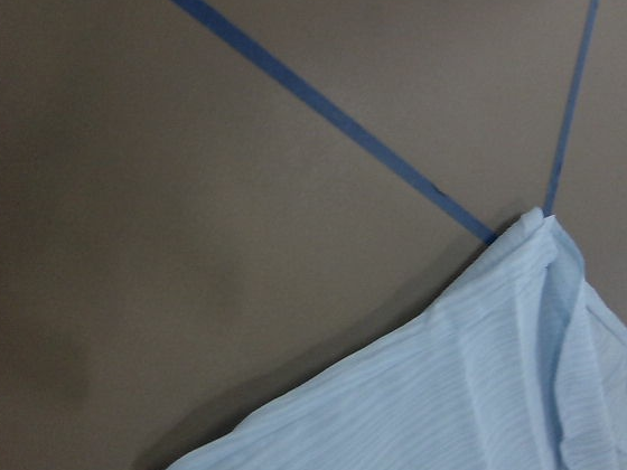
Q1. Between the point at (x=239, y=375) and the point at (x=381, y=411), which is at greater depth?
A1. The point at (x=381, y=411)

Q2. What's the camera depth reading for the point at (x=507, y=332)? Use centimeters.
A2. 26.6 centimetres

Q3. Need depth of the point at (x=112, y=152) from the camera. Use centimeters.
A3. 17.7 centimetres

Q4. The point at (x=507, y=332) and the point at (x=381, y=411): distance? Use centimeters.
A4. 8.5 centimetres

